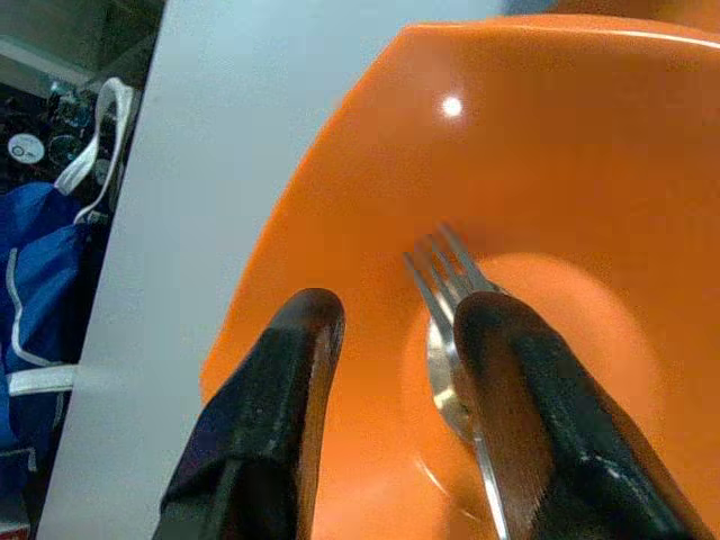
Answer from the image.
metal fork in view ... Y
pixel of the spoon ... (x=449, y=377)
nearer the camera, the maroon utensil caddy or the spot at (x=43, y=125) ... Not found
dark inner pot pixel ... Can't see any dark inner pot
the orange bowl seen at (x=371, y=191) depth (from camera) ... 5.6 in
